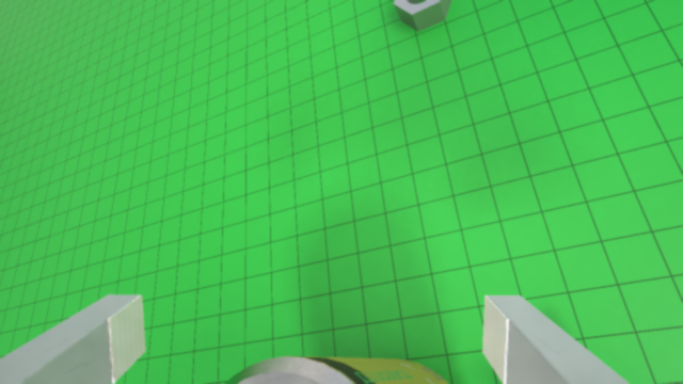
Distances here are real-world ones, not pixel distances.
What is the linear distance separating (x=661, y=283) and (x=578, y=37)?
0.137 metres

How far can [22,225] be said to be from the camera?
1.333 feet

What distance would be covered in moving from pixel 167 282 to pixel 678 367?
293mm

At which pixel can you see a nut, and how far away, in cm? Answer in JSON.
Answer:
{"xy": [422, 12], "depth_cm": 26.5}

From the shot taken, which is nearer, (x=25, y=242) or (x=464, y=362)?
(x=464, y=362)

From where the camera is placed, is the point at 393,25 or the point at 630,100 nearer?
the point at 630,100

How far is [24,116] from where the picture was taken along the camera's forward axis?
0.489 metres

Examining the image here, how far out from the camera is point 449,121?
24.6cm

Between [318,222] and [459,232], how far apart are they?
0.088 meters

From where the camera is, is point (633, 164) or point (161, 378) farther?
point (161, 378)

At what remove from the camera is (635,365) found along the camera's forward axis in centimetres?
17.0

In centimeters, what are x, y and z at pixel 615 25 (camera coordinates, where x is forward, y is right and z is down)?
(22.4, 14.9, -9.1)

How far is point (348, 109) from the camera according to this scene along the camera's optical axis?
282 mm

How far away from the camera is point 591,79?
21.9 cm

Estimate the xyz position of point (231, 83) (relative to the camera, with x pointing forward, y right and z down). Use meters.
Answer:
(0.346, -0.093, -0.091)

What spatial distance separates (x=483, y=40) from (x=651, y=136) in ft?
0.354

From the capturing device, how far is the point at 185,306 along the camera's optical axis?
282 millimetres

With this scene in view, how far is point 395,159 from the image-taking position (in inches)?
9.94
